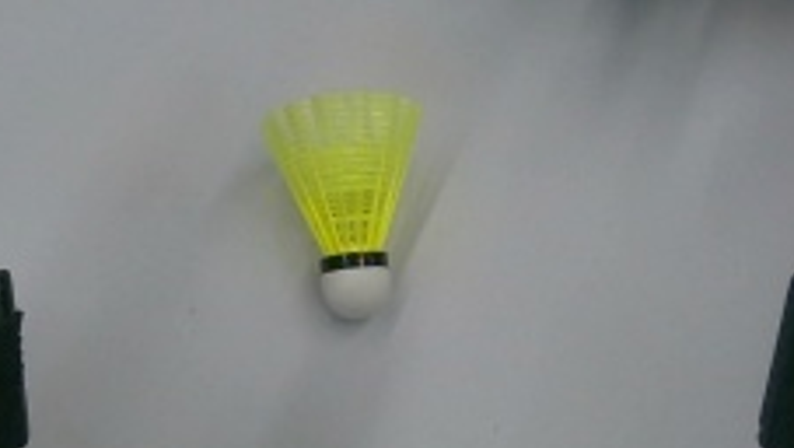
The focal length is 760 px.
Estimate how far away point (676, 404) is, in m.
0.285
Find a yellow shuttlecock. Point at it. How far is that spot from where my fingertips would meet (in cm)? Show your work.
Where the fingertips would meet: pixel (390, 299), depth ≈ 11.4 cm
Yellow shuttlecock: pixel (337, 134), depth ≈ 28.3 cm
Ahead = object depth − fingertip depth = 28.3 − 11.4 = 16.9 cm
Right of the fingertips ≈ -0.5 cm
Down from the fingertips ≈ -5.0 cm
Total distance = √(ahead² + right² + down²) = √(16.9² + (-0.5)² + (-5.0)²) = 17.6 cm
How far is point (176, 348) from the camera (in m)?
0.306
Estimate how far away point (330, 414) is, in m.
0.291
